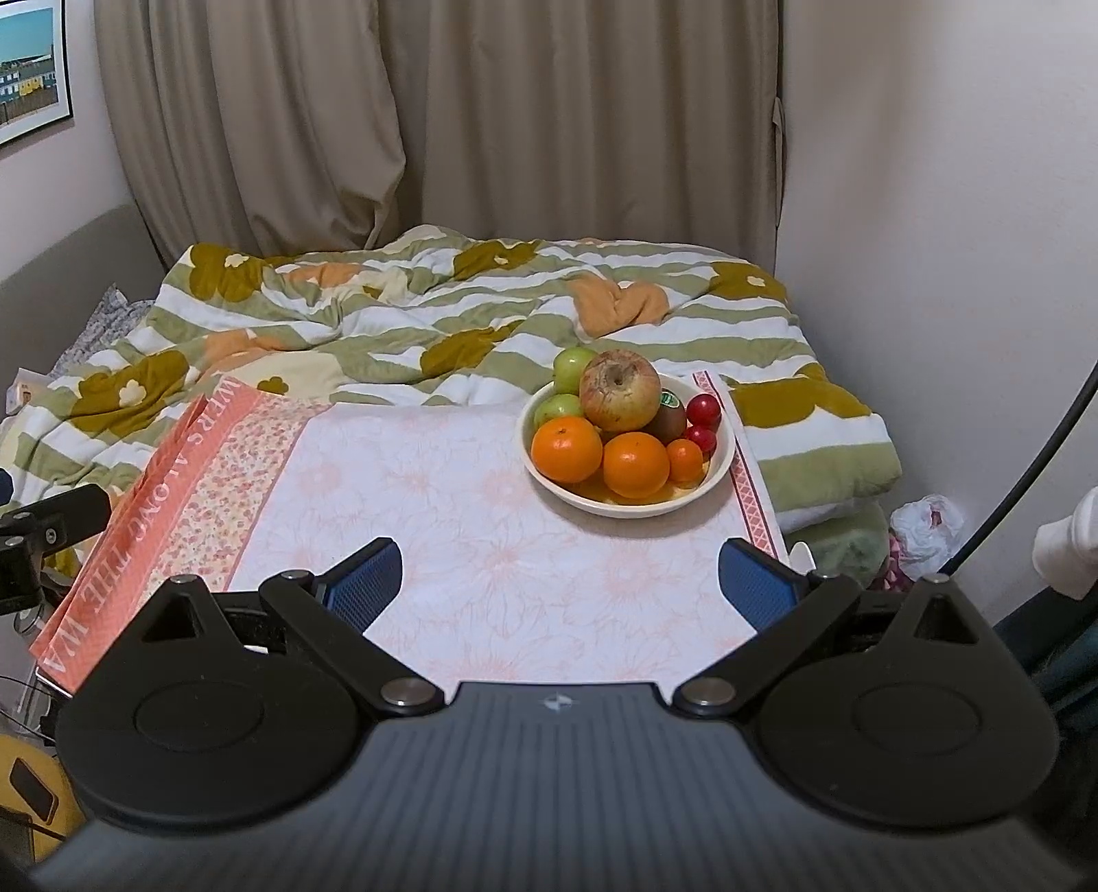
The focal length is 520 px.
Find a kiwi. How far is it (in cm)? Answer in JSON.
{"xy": [668, 419], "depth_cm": 46.4}
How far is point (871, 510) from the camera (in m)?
0.673
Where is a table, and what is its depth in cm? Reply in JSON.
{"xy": [495, 549], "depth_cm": 40.7}
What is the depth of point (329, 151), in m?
1.217
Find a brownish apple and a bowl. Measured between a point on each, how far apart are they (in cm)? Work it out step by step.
Brownish apple: pixel (620, 390), depth ~ 42.3 cm
Bowl: pixel (622, 505), depth ~ 42.7 cm
Offset in the image plane ~ 9.7 cm
Depth offset = 42.7 - 42.3 = 0.4 cm
Distance = sqrt(offset in the image plane**2 + depth offset**2) = sqrt(9.7**2 + 0.4**2) = 9.7 cm
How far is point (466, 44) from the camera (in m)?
1.141
